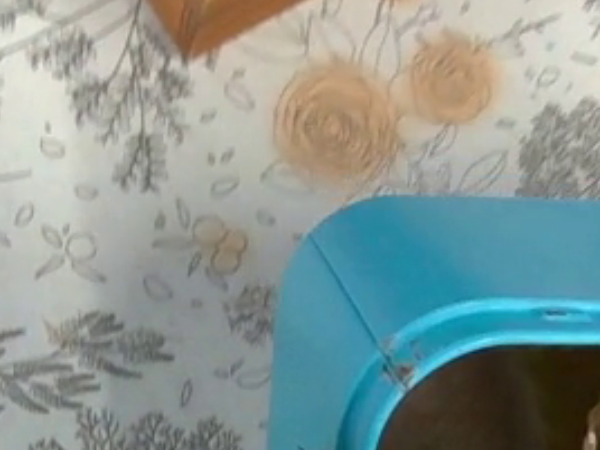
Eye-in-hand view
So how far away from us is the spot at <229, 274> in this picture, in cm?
29 cm
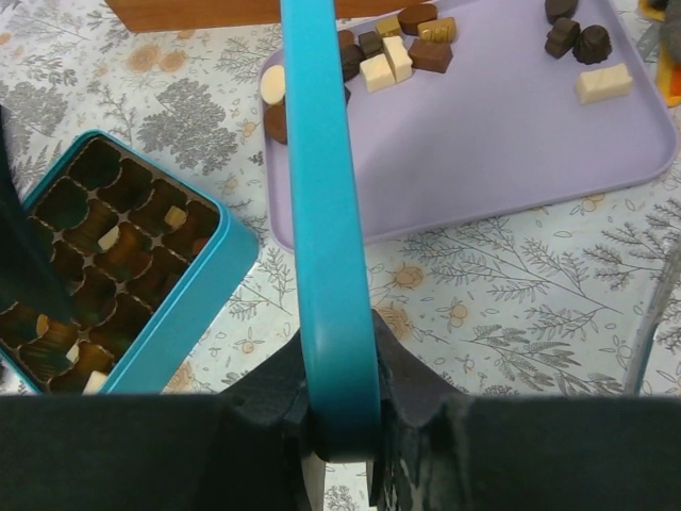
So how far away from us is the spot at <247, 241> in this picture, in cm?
36 cm
